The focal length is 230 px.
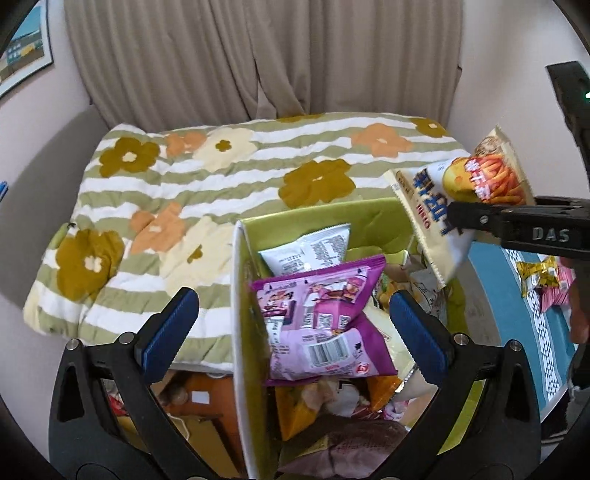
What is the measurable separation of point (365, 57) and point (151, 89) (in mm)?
1203

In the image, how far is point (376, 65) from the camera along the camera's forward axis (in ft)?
3.225

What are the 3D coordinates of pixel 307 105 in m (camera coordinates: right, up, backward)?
(0.078, 0.693, -1.139)

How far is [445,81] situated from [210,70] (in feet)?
4.642

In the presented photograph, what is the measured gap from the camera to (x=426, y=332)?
2.84 inches

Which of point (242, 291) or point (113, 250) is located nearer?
point (242, 291)

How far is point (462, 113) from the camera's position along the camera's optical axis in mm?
988

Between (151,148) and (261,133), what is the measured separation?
0.556 m

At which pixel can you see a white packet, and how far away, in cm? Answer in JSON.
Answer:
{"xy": [313, 251], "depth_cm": 26.9}

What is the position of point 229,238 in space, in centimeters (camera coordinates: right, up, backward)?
(-19.0, -3.0, -64.9)

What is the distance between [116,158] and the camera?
0.771m

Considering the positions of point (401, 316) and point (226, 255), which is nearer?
point (401, 316)

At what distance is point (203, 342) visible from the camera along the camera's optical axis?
0.454 m

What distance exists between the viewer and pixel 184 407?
0.654 m

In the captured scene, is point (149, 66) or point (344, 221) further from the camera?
point (149, 66)

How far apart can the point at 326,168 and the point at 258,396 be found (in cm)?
78.6

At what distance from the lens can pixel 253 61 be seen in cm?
89.6

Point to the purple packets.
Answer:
[317,307]

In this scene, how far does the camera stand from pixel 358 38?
2.754 ft
